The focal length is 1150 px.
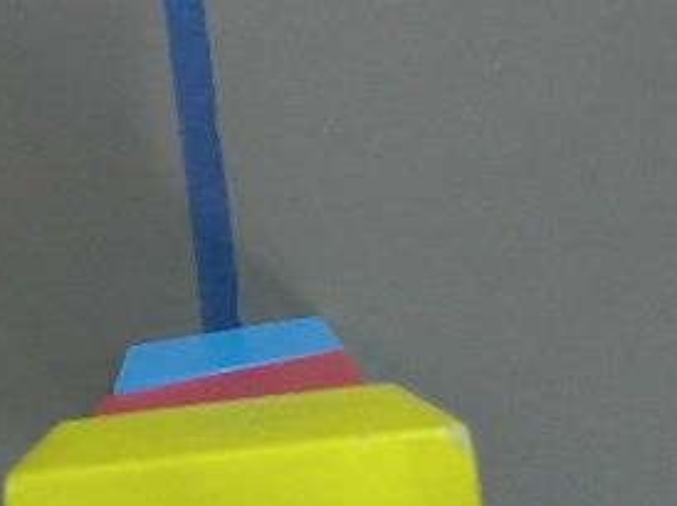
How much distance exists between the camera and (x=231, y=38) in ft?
0.916

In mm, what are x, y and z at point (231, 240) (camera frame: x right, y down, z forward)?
(-26, -3, 284)

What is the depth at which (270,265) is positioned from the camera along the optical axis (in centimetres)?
28.6

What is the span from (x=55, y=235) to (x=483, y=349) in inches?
4.29

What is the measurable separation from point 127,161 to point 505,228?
0.095 meters

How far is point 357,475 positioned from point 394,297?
0.500ft

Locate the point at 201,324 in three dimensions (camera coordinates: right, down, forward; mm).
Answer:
(-34, 18, 285)

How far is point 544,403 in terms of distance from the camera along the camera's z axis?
0.973ft

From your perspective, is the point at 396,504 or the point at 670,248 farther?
the point at 670,248

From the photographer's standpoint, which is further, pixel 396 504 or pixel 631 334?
pixel 631 334

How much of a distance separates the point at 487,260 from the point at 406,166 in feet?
0.100

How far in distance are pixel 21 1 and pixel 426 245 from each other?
0.384ft

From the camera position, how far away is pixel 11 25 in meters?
0.273

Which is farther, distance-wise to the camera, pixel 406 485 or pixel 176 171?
pixel 176 171

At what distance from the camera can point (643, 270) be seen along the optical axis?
0.971ft

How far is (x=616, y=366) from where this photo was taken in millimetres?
298

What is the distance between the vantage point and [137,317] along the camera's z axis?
283mm

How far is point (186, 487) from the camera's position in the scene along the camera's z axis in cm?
13.7

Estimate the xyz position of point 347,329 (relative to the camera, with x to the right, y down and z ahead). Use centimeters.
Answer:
(0.2, 1.9, 28.9)

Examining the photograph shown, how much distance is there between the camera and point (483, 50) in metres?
0.286

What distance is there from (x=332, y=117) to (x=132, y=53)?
5.2cm
